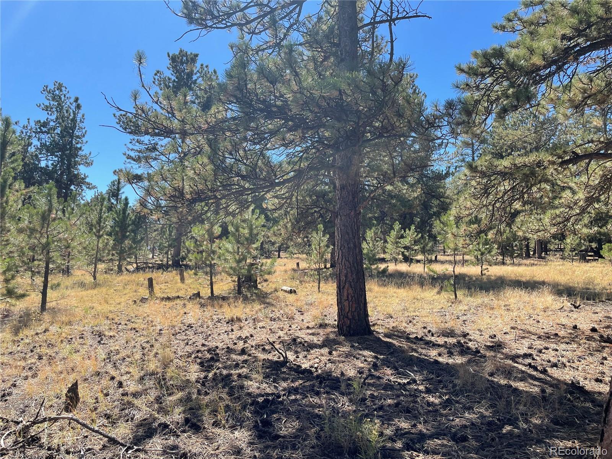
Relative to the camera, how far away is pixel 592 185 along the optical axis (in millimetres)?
4957

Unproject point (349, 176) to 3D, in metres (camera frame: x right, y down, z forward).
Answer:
(0.75, -0.93, 5.16)

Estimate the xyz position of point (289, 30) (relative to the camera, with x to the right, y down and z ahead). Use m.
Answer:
(-0.31, -3.78, 5.61)

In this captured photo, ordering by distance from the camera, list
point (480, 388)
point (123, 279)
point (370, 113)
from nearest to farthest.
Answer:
point (480, 388)
point (370, 113)
point (123, 279)

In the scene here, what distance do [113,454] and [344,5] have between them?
7.06 meters

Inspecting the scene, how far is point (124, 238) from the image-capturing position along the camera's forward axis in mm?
19859

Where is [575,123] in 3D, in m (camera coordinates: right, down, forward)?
(5.32, -2.08, 5.81)

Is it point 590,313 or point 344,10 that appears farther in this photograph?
point 590,313

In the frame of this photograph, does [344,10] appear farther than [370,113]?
Yes

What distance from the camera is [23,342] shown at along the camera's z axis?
20.0 feet

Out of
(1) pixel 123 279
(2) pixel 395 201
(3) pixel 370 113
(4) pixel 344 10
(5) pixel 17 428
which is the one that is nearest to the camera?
(5) pixel 17 428

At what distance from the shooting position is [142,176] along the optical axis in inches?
198

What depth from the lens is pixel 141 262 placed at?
21.5 m

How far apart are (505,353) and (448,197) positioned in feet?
20.9

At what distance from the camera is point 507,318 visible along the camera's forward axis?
266 inches

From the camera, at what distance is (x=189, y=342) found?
564 centimetres

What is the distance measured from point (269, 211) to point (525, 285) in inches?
431

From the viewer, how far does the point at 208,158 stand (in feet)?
15.9

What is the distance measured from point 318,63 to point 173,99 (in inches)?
110

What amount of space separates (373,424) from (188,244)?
9.82 metres

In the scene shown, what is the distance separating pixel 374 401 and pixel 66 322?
314 inches

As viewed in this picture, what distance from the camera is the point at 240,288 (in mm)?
11297

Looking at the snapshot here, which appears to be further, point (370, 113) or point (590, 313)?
point (590, 313)
